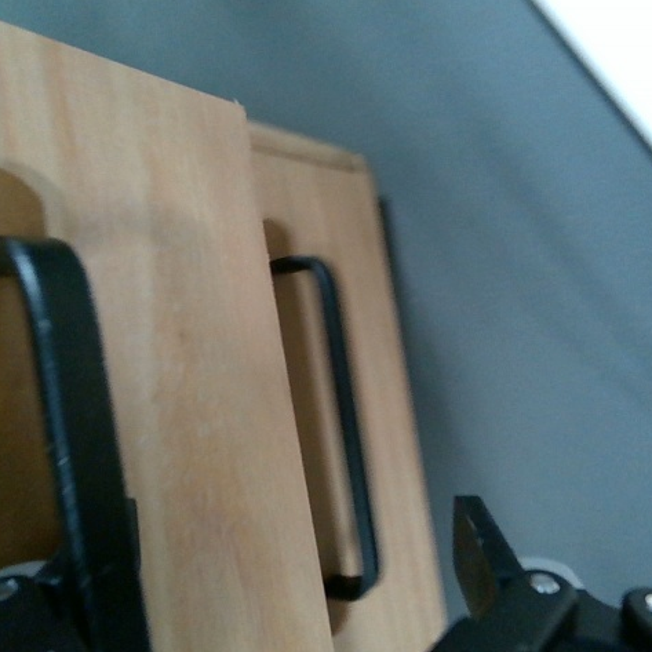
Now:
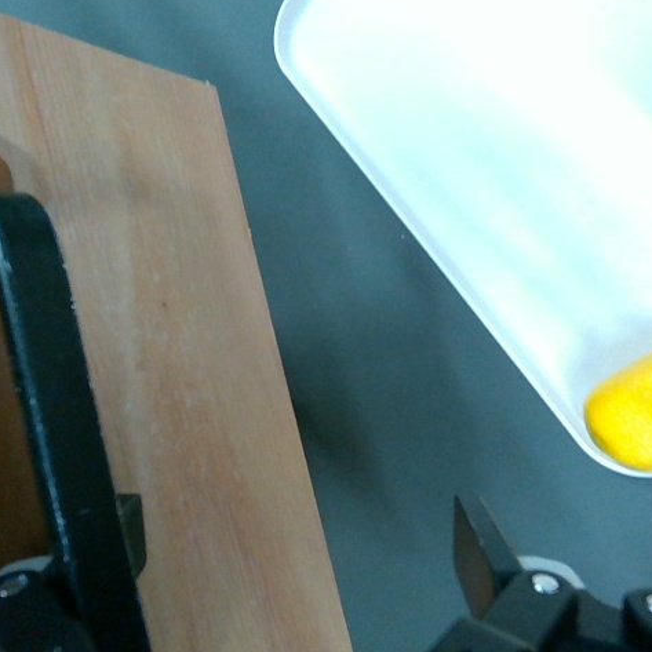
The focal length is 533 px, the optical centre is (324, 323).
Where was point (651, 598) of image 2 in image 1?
on the gripper
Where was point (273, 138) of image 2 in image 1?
[480, 65]
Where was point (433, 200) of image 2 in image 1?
out of view
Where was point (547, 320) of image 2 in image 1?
out of view
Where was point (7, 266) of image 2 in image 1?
moved
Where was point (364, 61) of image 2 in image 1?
out of view
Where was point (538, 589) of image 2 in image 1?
on the gripper
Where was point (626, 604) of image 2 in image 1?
on the gripper
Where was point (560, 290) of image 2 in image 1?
out of view
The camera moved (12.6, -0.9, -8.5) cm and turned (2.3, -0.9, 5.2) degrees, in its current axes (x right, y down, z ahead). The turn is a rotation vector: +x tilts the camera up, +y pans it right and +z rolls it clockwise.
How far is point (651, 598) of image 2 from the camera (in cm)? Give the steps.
Match in image 1: it moves with the camera, so can't triangulate
Depth ~ 8.9 cm
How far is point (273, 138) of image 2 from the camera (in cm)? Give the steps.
Match in image 1: (480, 65)
Lens distortion: small
With the camera's turn undone = (480, 65) rotated by (-2.3, 0.9, -5.2) degrees = (463, 77)
Parallax in x = 463 - 273 = 190 px
Pixels from centre = 463 - 324 = 139 px
Depth = (focal length * move right - pixels from centre * move ahead) / parallax = (533 * 12.6 - 139 * (-8.5)) / 190 = (6715.8 - (-1181.5)) / 190 = 7897.3 / 190 = 41.6 cm
